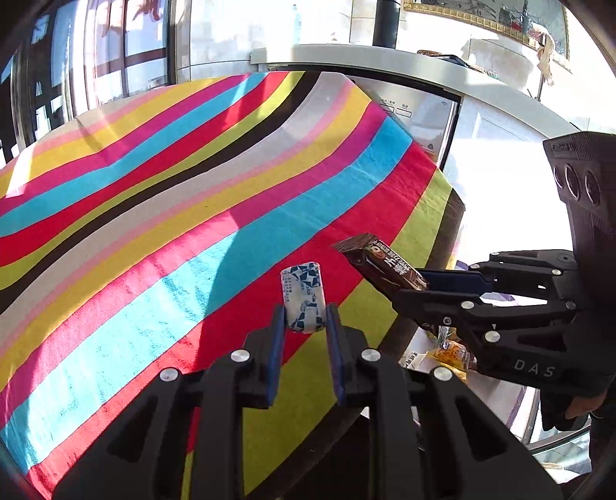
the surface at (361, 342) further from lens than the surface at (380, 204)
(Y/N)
N

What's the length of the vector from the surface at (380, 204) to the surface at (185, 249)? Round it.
The distance is about 24 cm.

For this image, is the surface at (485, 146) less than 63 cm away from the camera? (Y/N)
Y

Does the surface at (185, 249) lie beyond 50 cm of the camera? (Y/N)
N

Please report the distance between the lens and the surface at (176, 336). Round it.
Approximately 15 cm.

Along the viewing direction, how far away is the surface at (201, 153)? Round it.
Close to 39 cm.

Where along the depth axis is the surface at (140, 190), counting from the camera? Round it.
31 cm from the camera.

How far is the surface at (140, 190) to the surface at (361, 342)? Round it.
They're about 39 cm apart.

